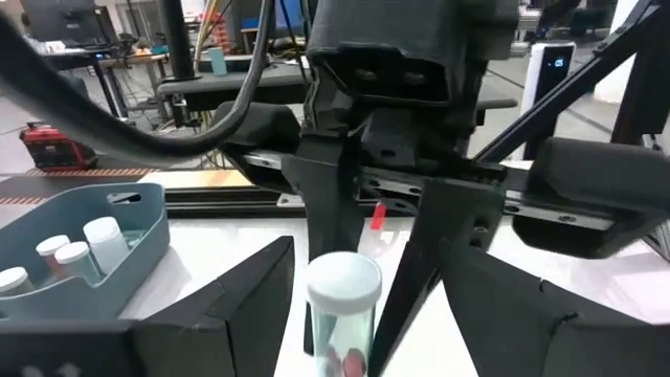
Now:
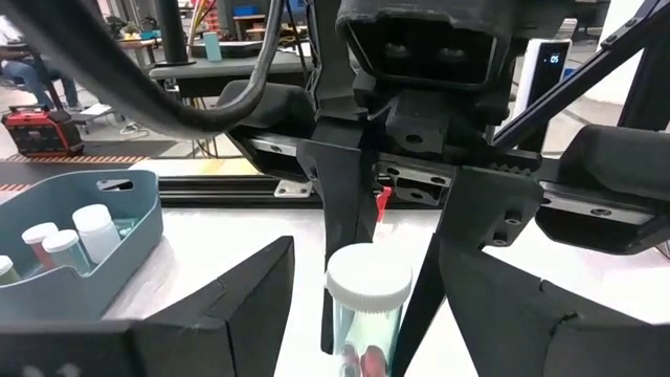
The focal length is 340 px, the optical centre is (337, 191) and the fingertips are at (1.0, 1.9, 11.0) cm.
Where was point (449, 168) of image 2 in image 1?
[424, 179]
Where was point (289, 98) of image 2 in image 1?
[275, 117]
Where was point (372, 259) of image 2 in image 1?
[344, 266]
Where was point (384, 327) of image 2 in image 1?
[363, 330]
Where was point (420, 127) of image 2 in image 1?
[391, 143]
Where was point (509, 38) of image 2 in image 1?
[461, 63]
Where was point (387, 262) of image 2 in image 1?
[358, 269]
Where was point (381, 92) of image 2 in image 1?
[359, 110]
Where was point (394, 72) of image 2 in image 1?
[368, 92]
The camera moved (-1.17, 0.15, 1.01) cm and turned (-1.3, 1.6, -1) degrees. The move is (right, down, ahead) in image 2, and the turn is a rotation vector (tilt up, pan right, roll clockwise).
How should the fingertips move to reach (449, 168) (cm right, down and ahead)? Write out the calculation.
Match in image 1: (424, 179)
Lens distortion: small
Without the rotation = (424, 179) rotated by (1.3, -1.6, 1) degrees = (414, 173)
Parallax in x = 414 - 449 = -35 px
Pixels from centre = 414 - 337 = 77 px
Depth = (focal length * move right - pixels from centre * move ahead) / parallax = (340 * (-1.17) - 77 * 1.01) / (-35) = (-397.8 - 77.77) / (-35) = -475.57 / (-35) = 13.6 cm
Right of the camera = (x - centre x) * depth / focal length = (449 - 337) * 13.6 / 340 = 4.5 cm
Down from the camera = (y - centre y) * depth / focal length = (168 - 191) * 13.6 / 340 = -0.9 cm
From the fingertips = (right, down, depth) - fingertips = (4.5, -0.9, 13.6) - (1.0, 1.9, 11.0) = (3.5, -2.8, 2.6) cm
If I closed now, would that point be between the fingertips? no
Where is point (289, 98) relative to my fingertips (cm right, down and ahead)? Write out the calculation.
Match in image 1: (275, 117)
Lens distortion: small
Without the rotation = (275, 117) rotated by (1.3, -1.6, 1) degrees = (266, 107)
Parallax in x = 266 - 289 = -23 px
Pixels from centre = 266 - 337 = -71 px
Depth = (focal length * move right - pixels from centre * move ahead) / parallax = (340 * (-1.17) - (-71) * 1.01) / (-23) = (-397.8 - (-71.71)) / (-23) = -326.09 / (-23) = 14.2 cm
Right of the camera = (x - centre x) * depth / focal length = (289 - 337) * 14.2 / 340 = -2.0 cm
Down from the camera = (y - centre y) * depth / focal length = (98 - 191) * 14.2 / 340 = -3.9 cm
From the fingertips = (right, down, depth) - fingertips = (-2.0, -3.9, 14.2) - (1.0, 1.9, 11.0) = (-3.0, -5.8, 3.2) cm
If I closed now, would that point be between the fingertips? no
